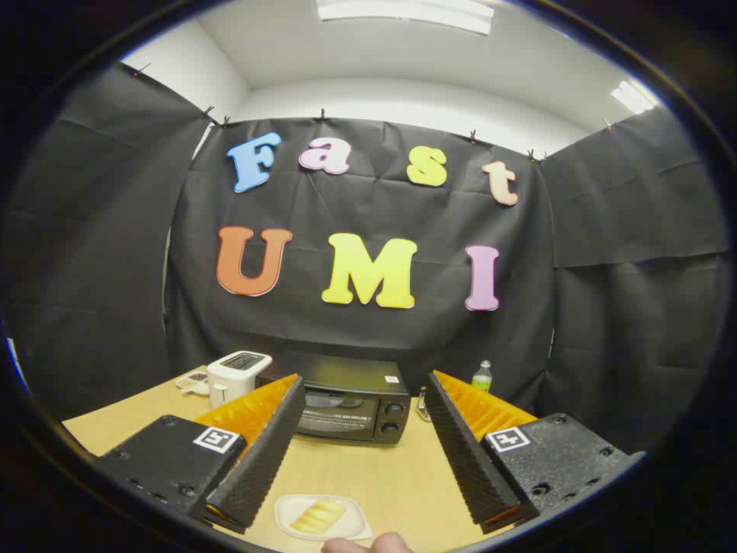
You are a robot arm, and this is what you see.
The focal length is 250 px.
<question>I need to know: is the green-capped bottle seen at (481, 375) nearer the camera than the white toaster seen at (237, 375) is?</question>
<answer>no</answer>
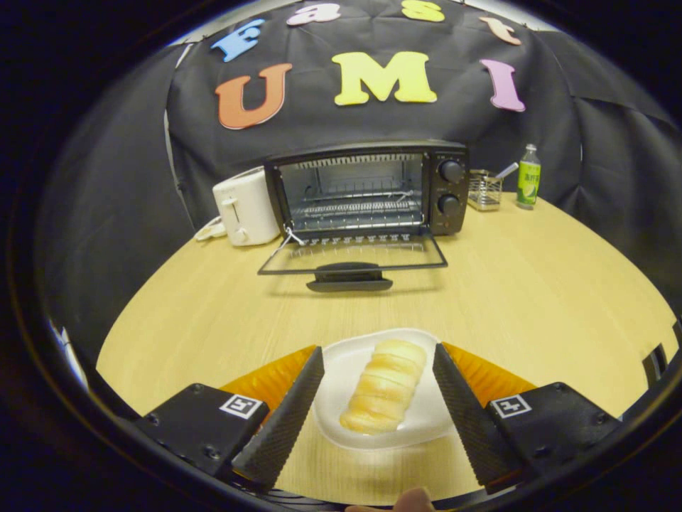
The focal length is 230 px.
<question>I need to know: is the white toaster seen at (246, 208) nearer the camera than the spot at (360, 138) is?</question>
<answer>yes</answer>
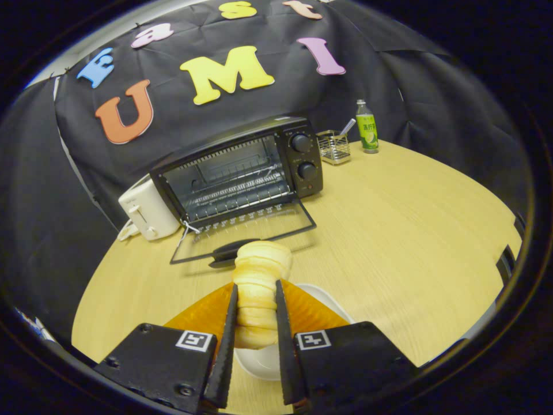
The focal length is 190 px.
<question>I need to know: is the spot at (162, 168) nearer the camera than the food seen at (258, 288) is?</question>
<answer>no</answer>
